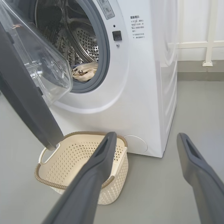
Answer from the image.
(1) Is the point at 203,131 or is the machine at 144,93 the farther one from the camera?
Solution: the point at 203,131
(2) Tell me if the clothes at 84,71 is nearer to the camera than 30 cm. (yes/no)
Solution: no
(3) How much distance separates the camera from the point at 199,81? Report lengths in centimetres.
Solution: approximately 106.5 cm
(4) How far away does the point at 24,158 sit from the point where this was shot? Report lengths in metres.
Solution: approximately 0.815 m
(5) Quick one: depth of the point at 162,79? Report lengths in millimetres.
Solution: approximately 439 mm
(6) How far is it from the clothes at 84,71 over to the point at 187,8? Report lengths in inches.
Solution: approximately 33.6 in
